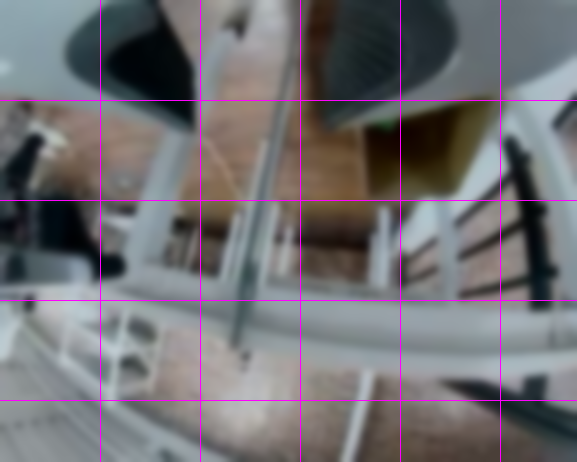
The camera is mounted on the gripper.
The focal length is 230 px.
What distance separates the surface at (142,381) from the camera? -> It's 1.9 metres away.
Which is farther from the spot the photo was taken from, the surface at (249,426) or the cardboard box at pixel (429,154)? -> I'd go with the surface at (249,426).
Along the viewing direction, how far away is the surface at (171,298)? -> About 0.3 metres from the camera.
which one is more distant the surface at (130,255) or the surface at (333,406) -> The surface at (333,406) sits farther back.
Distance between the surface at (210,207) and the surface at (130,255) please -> Close to 1.6 metres.
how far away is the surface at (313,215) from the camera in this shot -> 1.7 metres or so.
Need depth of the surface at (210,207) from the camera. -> Around 1.8 metres.
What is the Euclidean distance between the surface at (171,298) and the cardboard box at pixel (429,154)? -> roughly 0.8 metres
